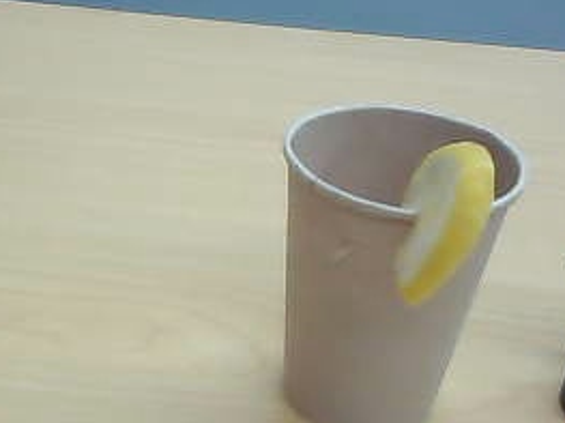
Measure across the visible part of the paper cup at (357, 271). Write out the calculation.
Physical size ≈ 5.9 cm
Endpoints: (287, 271), (483, 273)
Size in pixels = √((483 − 287)² + (273 − 271)²) = 196 px
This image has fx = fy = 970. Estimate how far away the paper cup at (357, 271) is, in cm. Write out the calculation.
Depth = focal length × physical size / size in pixels = 970 × 5.9 / 196 = 29.2 cm
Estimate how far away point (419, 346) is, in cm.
29.8
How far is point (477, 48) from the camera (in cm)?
67.2
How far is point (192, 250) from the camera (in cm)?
42.3
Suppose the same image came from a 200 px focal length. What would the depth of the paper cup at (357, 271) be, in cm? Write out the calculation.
Depth = focal length × physical size / size in pixels = 200 × 5.9 / 196 = 6.0 cm
